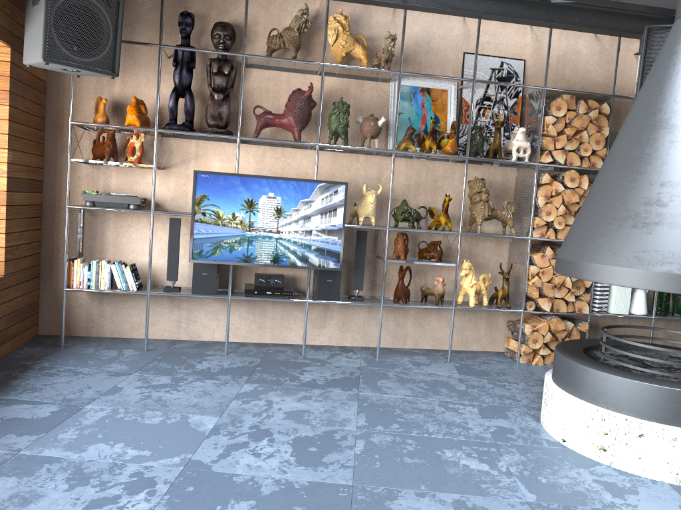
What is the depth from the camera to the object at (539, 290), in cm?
472.9
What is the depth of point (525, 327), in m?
4.681
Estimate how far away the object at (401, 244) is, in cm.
455.3
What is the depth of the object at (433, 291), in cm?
459.2
